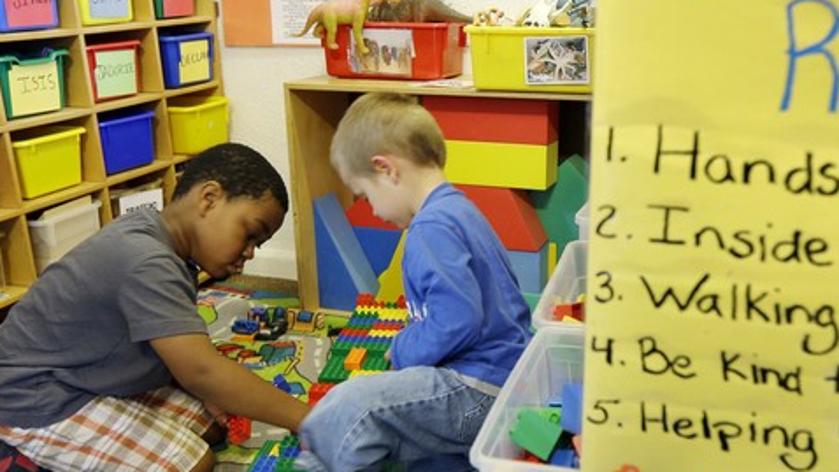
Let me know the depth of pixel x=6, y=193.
170 centimeters
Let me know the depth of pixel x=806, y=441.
67 centimeters
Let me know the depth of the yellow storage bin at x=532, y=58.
175 centimeters
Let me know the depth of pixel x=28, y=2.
169 centimeters
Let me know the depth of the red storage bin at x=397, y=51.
189 centimeters
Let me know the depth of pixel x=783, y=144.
62 centimeters
